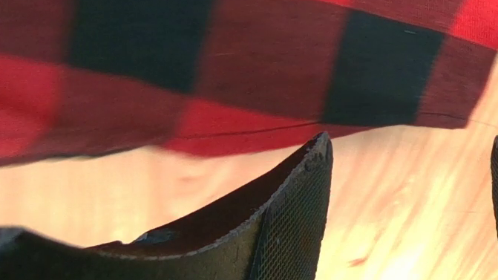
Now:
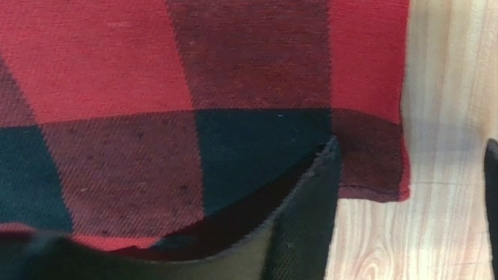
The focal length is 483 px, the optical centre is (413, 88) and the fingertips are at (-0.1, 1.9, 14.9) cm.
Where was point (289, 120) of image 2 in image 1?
[412, 38]
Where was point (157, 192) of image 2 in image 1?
[286, 76]
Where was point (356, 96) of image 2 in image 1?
[472, 23]
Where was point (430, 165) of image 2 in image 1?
[486, 105]
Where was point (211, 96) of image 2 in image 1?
out of view
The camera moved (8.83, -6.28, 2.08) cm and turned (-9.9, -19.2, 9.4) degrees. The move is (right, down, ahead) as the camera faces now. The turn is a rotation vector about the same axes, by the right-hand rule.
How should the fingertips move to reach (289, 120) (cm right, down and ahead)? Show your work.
Match in image 1: (412, 38)
Lens distortion: small
With the camera's turn undone = (412, 38) rotated by (9.9, 19.2, -9.4) degrees = (566, -68)
Disparity in x = 566 - 289 = 277 px
Pixels from centre = 566 - 413 = 153 px
Depth = (focal length · move right - pixels from centre · move ahead) / disparity = (483 · 8.83 - 153 · 2.08) / 277 = (4264.89 - 318.24) / 277 = 3946.65 / 277 = 14.2 cm
Right of the camera = (x - centre x) · depth / focal length = (289 - 413) · 14.2 / 483 = -3.6 cm
Down from the camera = (y - centre y) · depth / focal length = (120 - 88) · 14.2 / 483 = 0.9 cm
Offset = (right, down, depth) - fingertips = (-3.6, 0.9, 14.2) - (-0.1, 1.9, 14.9) = (-3.5, -1.0, -0.7) cm
Between the fingers? maybe
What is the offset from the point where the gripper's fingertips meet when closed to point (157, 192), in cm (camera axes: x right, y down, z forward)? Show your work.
Match in image 1: (286, 76)
Lens distortion: small
With the camera's turn undone = (286, 76) rotated by (9.9, 19.2, -9.4) degrees = (443, 0)
Disparity in x = 443 - 157 = 286 px
Pixels from centre = 443 - 413 = 30 px
Depth = (focal length · move right - pixels from centre · move ahead) / disparity = (483 · 8.83 - 30 · 2.08) / 286 = (4264.89 - 62.4) / 286 = 4202.49 / 286 = 14.7 cm
Right of the camera = (x - centre x) · depth / focal length = (157 - 413) · 14.7 / 483 = -7.8 cm
Down from the camera = (y - centre y) · depth / focal length = (192 - 88) · 14.7 / 483 = 3.2 cm
Offset = (right, down, depth) - fingertips = (-7.8, 3.2, 14.7) - (-0.1, 1.9, 14.9) = (-7.7, 1.3, -0.2) cm
Between the fingers? no
